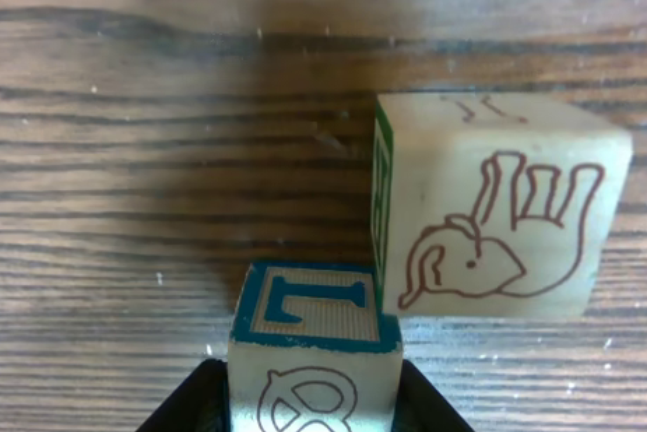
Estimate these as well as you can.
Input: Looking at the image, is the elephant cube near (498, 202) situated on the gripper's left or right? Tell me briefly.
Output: My answer: right.
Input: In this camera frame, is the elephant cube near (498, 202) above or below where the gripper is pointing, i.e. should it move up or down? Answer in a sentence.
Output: Camera frame says up.
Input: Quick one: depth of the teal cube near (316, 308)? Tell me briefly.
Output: About 85 mm.
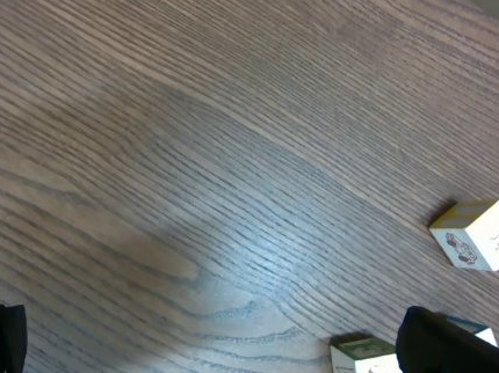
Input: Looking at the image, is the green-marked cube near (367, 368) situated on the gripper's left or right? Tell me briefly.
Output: My answer: right.
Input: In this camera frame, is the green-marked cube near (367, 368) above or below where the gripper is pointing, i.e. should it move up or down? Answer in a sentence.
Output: Camera frame says down.
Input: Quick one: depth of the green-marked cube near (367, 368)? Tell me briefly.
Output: About 197 mm.
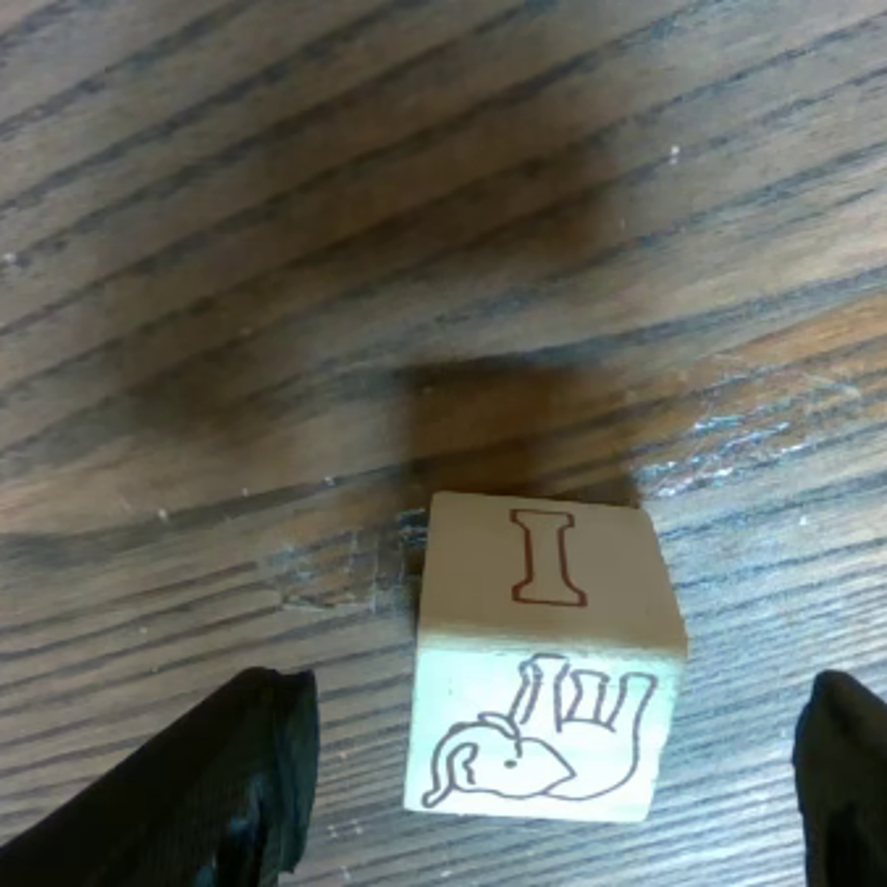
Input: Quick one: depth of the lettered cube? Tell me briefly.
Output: About 93 mm.
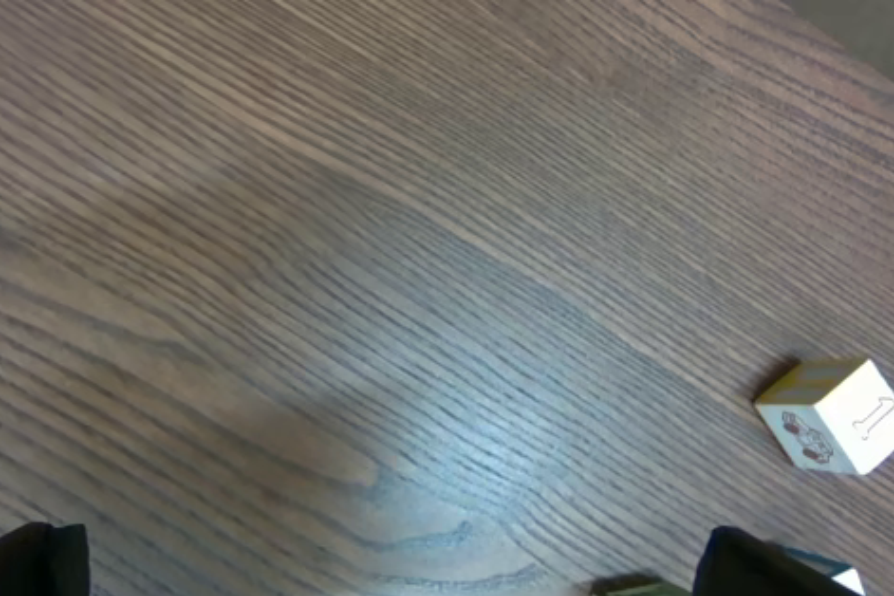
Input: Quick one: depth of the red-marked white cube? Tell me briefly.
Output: About 212 mm.
